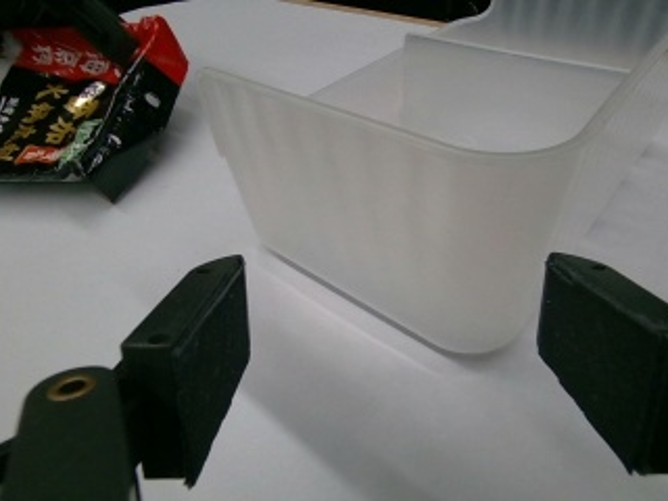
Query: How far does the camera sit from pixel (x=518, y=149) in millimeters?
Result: 244mm.
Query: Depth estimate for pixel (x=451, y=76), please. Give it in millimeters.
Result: 245mm.
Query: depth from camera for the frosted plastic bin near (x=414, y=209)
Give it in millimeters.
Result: 124mm.
